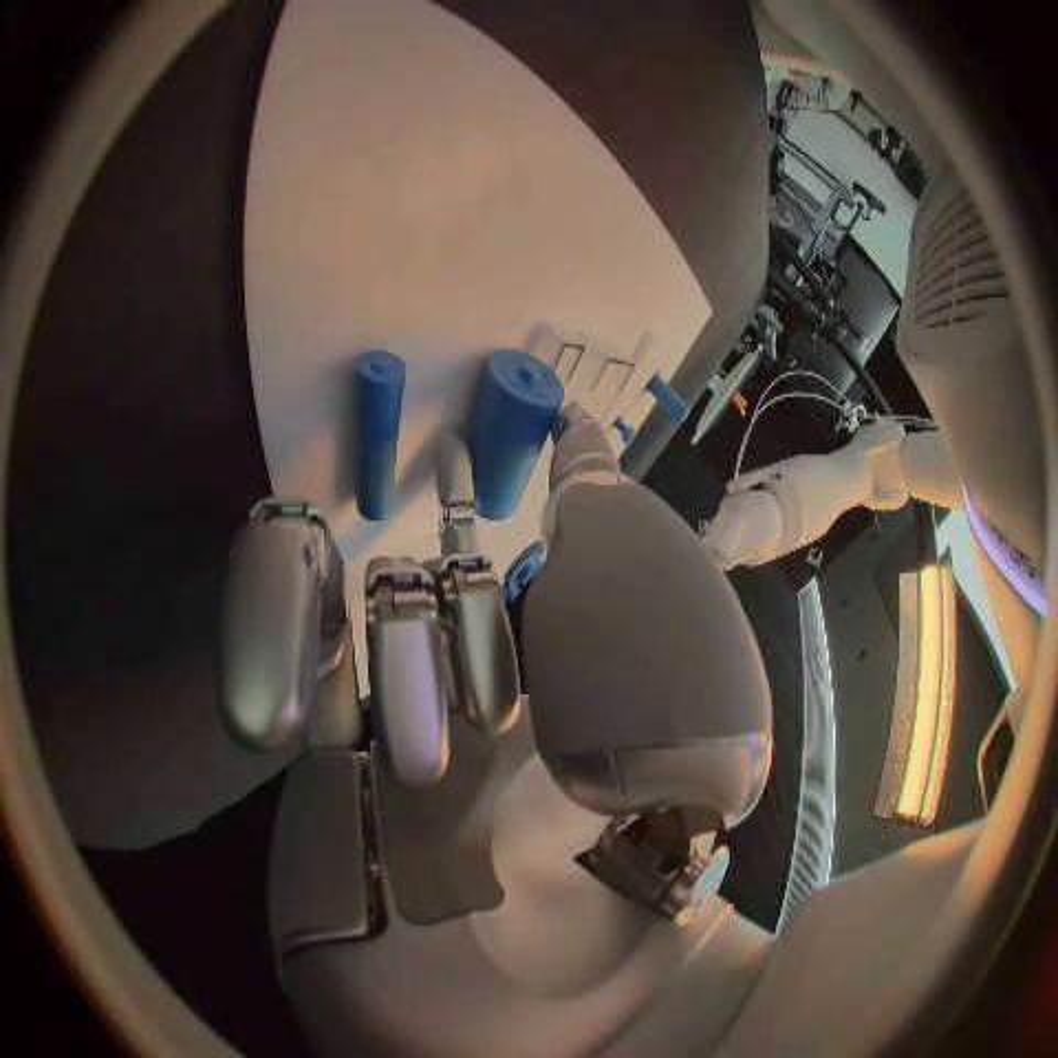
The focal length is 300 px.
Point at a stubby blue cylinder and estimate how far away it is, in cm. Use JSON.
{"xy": [519, 397], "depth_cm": 10.6}
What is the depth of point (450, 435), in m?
0.127
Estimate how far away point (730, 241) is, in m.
0.183
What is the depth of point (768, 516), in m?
0.349
